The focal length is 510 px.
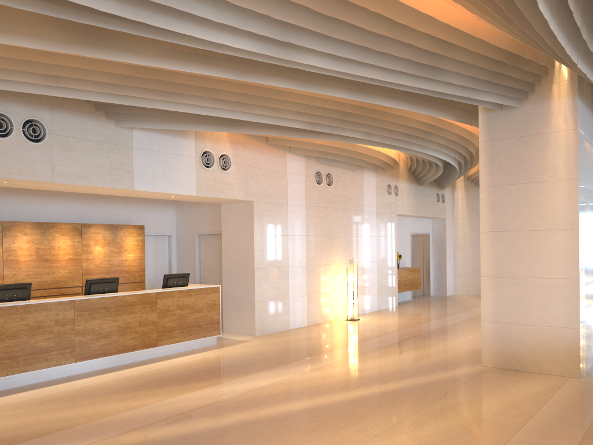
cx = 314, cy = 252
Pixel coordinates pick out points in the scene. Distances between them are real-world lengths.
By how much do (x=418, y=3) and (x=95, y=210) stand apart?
7.53 meters

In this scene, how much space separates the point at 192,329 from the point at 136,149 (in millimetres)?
3044

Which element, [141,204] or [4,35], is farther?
[141,204]

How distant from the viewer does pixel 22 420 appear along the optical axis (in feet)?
17.0

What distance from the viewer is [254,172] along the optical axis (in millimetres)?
9839

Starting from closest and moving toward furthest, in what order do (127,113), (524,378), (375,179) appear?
(524,378), (127,113), (375,179)

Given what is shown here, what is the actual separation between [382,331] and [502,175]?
172 inches

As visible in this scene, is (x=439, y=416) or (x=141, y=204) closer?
(x=439, y=416)

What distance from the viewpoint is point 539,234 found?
6704 millimetres

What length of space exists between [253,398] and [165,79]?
155 inches

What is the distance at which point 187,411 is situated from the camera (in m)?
5.37

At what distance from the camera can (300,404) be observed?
554 centimetres

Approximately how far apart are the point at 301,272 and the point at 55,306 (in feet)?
17.2

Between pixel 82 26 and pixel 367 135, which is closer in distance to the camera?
pixel 82 26

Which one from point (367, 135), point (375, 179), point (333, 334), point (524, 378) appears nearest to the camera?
point (524, 378)

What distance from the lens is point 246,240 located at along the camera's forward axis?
32.6 feet

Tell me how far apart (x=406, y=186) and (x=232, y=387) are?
33.0 feet

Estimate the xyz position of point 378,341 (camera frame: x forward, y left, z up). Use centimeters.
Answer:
(916, -114, -159)

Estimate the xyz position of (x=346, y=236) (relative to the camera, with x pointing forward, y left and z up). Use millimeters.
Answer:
(12354, -763, 372)

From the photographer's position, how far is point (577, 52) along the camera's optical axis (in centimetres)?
518

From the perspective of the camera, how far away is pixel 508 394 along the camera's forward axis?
19.1 feet

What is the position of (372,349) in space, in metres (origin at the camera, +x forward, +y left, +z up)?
(8.49, -0.96, -1.60)

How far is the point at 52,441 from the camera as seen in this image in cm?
459
